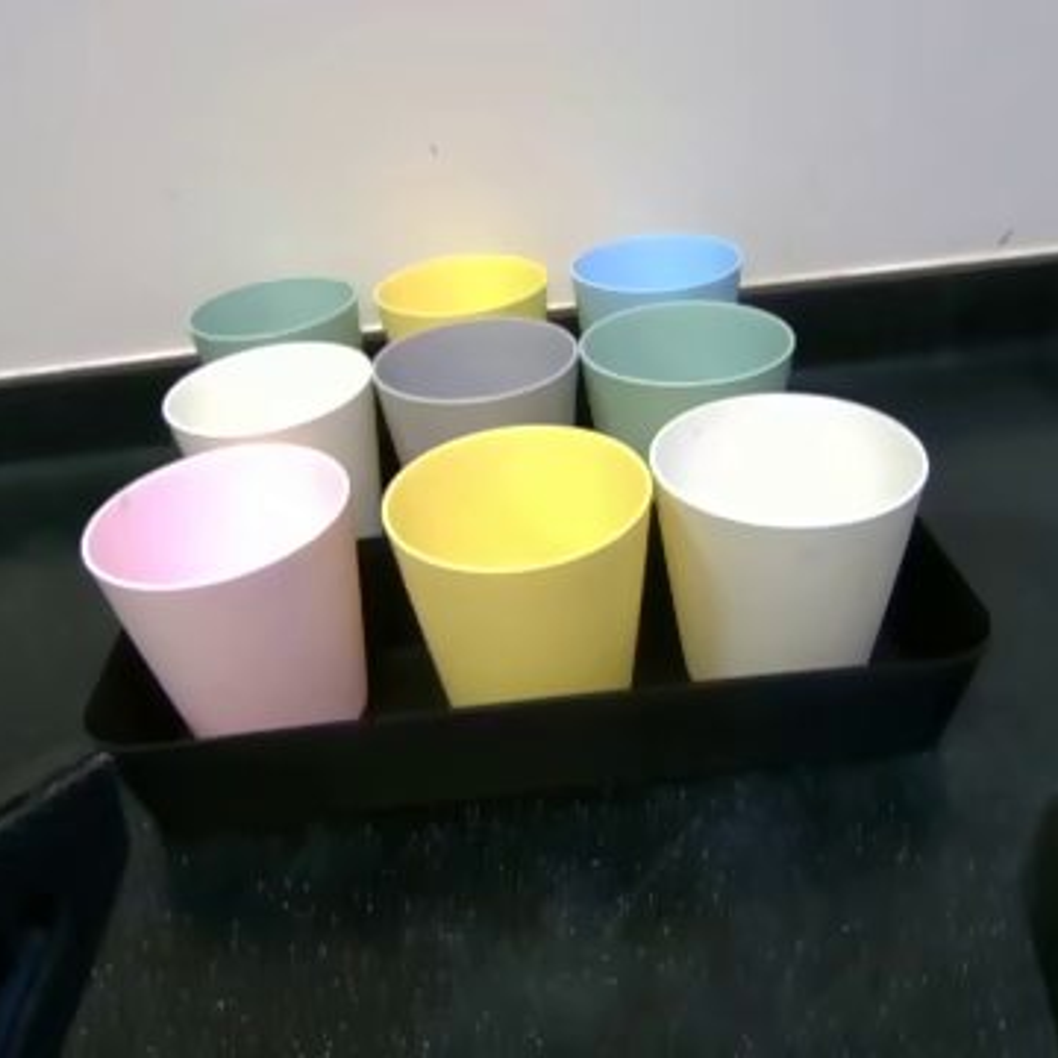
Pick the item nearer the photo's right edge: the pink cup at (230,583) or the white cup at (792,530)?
the white cup
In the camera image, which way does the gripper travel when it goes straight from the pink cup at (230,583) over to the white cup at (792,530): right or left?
right
